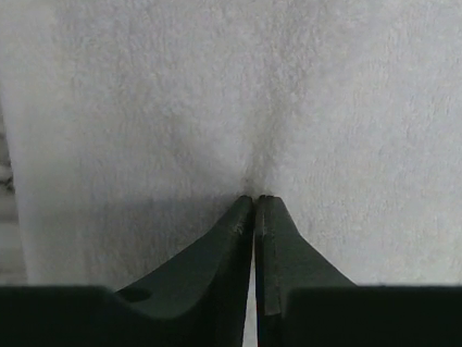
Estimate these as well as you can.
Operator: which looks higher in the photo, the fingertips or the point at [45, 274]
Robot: the fingertips
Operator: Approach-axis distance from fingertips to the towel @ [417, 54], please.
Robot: 4.9 cm
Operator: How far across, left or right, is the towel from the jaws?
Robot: 5.7 cm right
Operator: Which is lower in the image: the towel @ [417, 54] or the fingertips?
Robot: the fingertips
